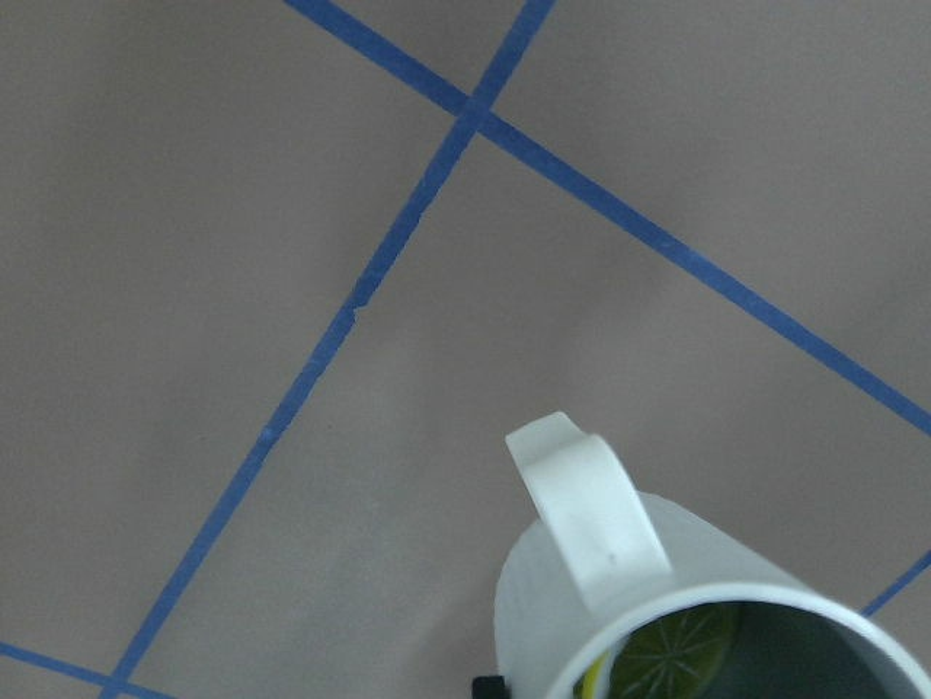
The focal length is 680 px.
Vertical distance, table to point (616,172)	0 millimetres
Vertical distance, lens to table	296 millimetres
